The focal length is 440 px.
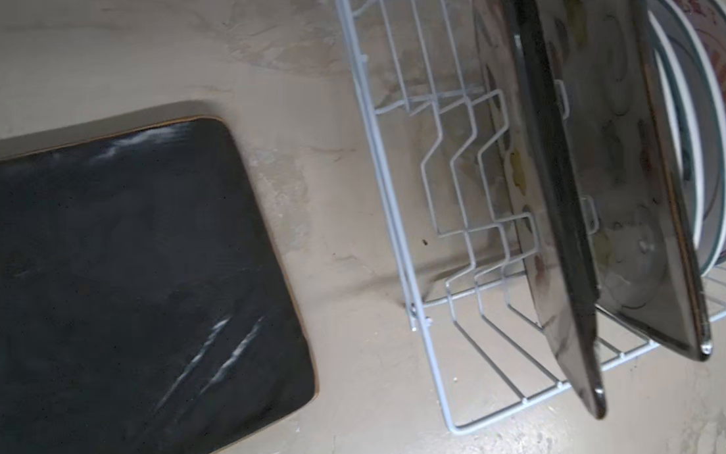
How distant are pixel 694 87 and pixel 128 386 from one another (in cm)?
37.4

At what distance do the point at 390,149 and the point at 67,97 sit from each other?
21.7 cm

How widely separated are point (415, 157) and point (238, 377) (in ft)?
0.669

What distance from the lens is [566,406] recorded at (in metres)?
0.365

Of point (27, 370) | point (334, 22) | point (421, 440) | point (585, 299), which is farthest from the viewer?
point (334, 22)

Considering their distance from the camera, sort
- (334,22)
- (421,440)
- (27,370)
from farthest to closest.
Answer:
(334,22), (421,440), (27,370)

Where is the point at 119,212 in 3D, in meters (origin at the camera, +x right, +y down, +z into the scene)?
(-0.151, -0.007, 0.318)

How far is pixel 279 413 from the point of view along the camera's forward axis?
1.035 feet

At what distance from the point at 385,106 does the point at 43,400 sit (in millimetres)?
292

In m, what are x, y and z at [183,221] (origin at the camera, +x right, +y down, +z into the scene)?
(-0.115, -0.002, 0.323)

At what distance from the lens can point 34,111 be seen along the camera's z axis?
0.334 meters

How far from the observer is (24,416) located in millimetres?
298

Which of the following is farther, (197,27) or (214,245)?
(197,27)

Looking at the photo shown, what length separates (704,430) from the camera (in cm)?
38.4

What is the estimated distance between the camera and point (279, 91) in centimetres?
35.9

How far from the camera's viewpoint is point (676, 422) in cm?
38.1

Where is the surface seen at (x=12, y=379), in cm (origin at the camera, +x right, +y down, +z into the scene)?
(-20.3, 8.6, 29.9)

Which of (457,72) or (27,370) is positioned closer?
(27,370)

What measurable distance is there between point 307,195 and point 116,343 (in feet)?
0.499

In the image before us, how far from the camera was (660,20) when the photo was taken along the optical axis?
0.226 m

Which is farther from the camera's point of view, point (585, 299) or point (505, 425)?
point (505, 425)

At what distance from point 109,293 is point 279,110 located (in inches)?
6.36

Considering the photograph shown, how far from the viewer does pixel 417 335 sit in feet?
1.160
